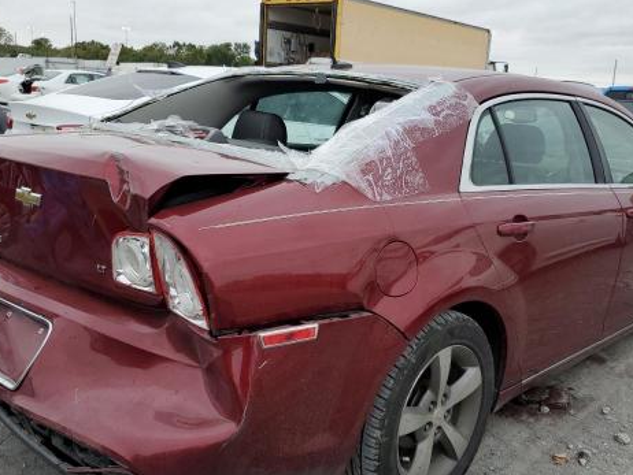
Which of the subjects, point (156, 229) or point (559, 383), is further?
point (559, 383)

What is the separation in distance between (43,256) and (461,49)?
15.3 meters

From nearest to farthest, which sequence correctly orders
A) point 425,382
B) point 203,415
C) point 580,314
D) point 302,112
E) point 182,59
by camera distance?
point 203,415, point 425,382, point 580,314, point 302,112, point 182,59

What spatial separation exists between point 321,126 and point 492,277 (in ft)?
4.39

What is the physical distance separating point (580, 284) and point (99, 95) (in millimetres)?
6058

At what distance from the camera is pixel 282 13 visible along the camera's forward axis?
1377cm

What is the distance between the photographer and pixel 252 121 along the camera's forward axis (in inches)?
128

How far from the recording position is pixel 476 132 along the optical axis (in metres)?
2.51

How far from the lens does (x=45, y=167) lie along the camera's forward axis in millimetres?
2069

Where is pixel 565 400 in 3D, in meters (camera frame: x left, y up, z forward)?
(-1.28, -0.84, 3.43)

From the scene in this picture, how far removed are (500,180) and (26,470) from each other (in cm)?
210

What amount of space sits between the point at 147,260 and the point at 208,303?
244 millimetres

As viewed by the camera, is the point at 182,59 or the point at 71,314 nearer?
the point at 71,314

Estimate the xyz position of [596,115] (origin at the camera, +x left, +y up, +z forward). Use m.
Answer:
(-1.38, 0.60, 3.32)

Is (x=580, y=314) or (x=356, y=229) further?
(x=580, y=314)

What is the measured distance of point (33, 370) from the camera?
76.0 inches

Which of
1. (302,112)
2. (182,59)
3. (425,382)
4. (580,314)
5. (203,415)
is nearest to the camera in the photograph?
(203,415)

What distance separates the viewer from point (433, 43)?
15112 millimetres

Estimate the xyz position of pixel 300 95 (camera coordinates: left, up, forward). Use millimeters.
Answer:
(76, 703, 3413)

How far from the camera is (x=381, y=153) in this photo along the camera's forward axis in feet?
7.12

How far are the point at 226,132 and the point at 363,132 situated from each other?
131 centimetres

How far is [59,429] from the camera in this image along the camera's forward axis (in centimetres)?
180

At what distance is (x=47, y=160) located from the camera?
2090 mm
